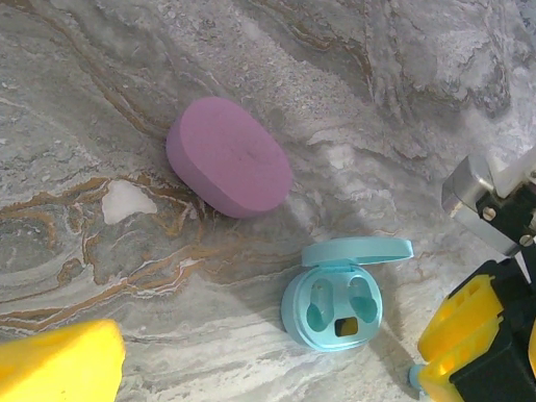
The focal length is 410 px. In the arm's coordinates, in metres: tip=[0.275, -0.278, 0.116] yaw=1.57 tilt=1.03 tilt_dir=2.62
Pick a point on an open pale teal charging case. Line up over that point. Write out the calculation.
Open pale teal charging case: at (339, 299)
Going straight down, the gripper lands at: (166, 346)
Gap right in the picture ≈ 0.078 m
Gap up in the picture ≈ 0.024 m
Picture right, in the arm's axes = (cos(yaw), sin(yaw)) = (cos(1.57), sin(1.57)) = (0.001, 1.000)
Picture up, in the arm's axes = (-sin(yaw), cos(yaw)) = (-1.000, 0.001)
Move = gap right * picture right + gap up * picture up = 0.078 * (0.001, 1.000) + 0.024 * (-1.000, 0.001) = (-0.024, 0.078) m
Target = tip + move = (0.275, -0.278) + (-0.024, 0.078) = (0.251, -0.200) m
Distance to move = sqrt((-0.024)^2 + 0.078^2) = 0.082 m
Lined up before the move (within 0.02 m)? 0.082 >= 0.02, so no
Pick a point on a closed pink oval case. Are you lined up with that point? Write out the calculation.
Closed pink oval case: at (228, 155)
Going straight down, the gripper lands at: (166, 346)
Gap right in the picture ≈ 0.006 m
Gap up in the picture ≈ 0.077 m
Picture right, in the arm's axes = (cos(yaw), sin(yaw)) = (cos(1.57), sin(1.57)) = (0.001, 1.000)
Picture up, in the arm's axes = (-sin(yaw), cos(yaw)) = (-1.000, 0.001)
Move = gap right * picture right + gap up * picture up = 0.006 * (0.001, 1.000) + 0.077 * (-1.000, 0.001) = (-0.077, 0.006) m
Target = tip + move = (0.275, -0.278) + (-0.077, 0.006) = (0.198, -0.272) m
Distance to move = sqrt((-0.077)^2 + 0.006^2) = 0.077 m
Lined up (within 0.02 m)? 0.077 >= 0.02, so no
